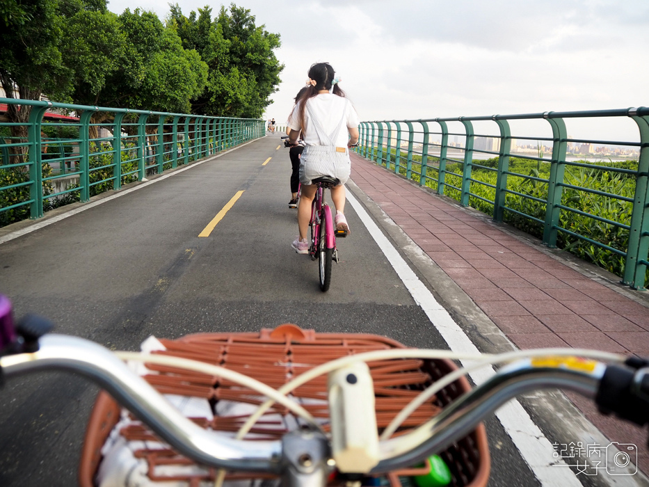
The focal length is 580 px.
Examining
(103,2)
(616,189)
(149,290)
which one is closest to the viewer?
(149,290)

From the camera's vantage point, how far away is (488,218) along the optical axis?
9219 mm

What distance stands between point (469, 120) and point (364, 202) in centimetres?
236

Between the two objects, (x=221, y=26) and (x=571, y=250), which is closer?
(x=571, y=250)

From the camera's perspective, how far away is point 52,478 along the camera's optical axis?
7.78ft

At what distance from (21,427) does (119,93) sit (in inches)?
1017

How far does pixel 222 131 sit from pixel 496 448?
26767mm

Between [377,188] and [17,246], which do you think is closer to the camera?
[17,246]

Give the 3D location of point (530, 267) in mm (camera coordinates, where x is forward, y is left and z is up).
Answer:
(6117, -2166, -252)

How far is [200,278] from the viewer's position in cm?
536

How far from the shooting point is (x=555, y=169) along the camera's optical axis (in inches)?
278

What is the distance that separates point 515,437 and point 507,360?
1.92m

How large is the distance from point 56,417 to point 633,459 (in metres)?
2.75

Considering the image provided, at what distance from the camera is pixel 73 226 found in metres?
7.61

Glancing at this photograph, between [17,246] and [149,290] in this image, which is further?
[17,246]

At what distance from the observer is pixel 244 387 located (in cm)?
156

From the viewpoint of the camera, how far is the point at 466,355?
1.18 m

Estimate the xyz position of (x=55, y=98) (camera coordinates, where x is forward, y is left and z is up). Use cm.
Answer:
(1845, 852, 460)

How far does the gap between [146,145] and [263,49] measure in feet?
112

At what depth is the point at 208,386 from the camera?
5.08 feet

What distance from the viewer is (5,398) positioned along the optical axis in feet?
10.0

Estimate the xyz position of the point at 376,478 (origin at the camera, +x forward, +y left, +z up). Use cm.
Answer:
(123, -11, -50)

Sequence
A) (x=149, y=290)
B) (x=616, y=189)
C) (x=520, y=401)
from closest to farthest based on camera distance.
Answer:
(x=520, y=401) < (x=149, y=290) < (x=616, y=189)
